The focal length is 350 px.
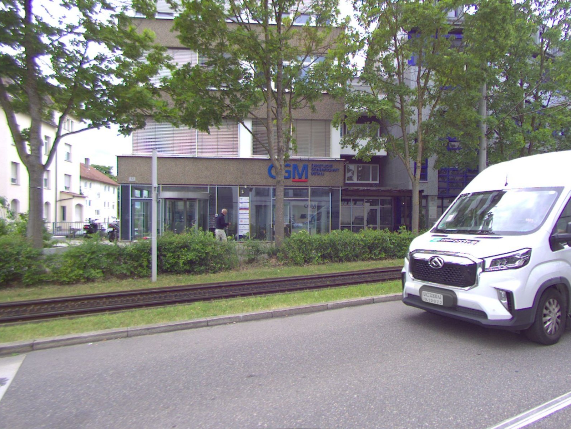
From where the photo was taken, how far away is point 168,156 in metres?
17.9

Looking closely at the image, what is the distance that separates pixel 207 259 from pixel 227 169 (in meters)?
8.76

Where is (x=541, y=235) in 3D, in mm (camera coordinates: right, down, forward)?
(3388, 260, 4504)

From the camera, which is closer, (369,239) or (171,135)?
(369,239)

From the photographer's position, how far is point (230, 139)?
18.1 metres

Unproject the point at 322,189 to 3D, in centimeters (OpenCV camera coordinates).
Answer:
(234, -149, 2205)

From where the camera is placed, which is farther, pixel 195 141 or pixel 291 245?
pixel 195 141

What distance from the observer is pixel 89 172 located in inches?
2277

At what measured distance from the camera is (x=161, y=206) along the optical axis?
17.2m

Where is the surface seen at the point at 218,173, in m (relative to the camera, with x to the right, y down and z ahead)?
(-3.40, -1.98, 17.98)

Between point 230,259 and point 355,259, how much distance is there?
14.2 ft

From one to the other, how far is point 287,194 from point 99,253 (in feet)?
35.0

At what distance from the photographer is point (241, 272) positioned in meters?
9.55

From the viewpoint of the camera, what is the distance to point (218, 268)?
9844mm

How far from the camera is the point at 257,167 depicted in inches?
709

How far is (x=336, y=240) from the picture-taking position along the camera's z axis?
11976 millimetres

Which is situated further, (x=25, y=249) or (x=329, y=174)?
(x=329, y=174)

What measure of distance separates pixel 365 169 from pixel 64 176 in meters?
35.4

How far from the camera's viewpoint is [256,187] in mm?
18147

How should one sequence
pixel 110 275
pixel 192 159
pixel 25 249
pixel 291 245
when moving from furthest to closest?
1. pixel 192 159
2. pixel 291 245
3. pixel 110 275
4. pixel 25 249

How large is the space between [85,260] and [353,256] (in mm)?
8017

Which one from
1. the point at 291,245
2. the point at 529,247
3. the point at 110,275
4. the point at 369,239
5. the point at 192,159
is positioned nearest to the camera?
the point at 529,247

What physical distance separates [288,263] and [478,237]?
21.5 ft
